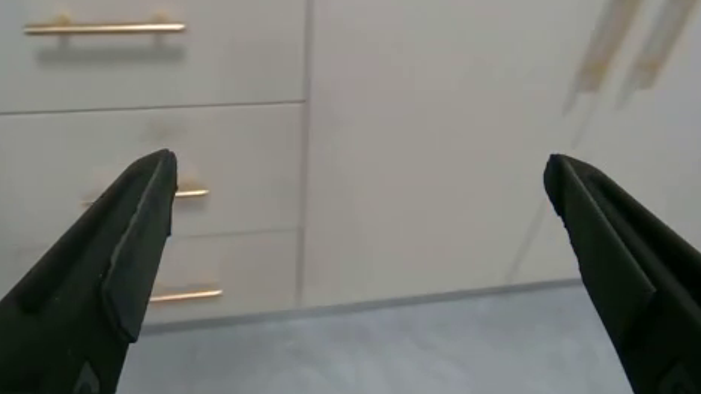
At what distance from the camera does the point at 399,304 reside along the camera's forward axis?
102.9 cm

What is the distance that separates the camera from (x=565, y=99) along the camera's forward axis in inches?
28.31

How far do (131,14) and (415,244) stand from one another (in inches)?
24.33

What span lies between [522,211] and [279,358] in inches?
20.93

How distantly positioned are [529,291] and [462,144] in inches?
19.35

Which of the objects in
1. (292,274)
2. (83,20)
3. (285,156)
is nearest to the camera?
(83,20)

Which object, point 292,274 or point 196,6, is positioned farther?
point 292,274

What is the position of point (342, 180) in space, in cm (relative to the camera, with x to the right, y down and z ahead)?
(-1.4, -2.6, 74.3)

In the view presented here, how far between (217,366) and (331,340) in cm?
22.0

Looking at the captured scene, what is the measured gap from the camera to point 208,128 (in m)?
0.61

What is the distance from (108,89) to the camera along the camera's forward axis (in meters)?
0.54

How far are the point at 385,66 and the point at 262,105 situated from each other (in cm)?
16.4

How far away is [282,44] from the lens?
21.94 inches

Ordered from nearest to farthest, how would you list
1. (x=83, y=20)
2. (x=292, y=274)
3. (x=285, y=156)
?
1. (x=83, y=20)
2. (x=285, y=156)
3. (x=292, y=274)

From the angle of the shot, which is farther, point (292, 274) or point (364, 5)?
point (292, 274)

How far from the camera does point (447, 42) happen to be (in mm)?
611

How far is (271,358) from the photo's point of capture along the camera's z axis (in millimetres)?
923

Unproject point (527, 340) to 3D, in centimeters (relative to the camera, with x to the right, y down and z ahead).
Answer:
(35.7, 29.0, 100.6)

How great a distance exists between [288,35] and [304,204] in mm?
289

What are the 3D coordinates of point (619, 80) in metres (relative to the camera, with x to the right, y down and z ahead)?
(0.388, -0.170, 0.709)

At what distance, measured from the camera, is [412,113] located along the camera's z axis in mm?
682

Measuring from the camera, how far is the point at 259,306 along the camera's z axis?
946 millimetres
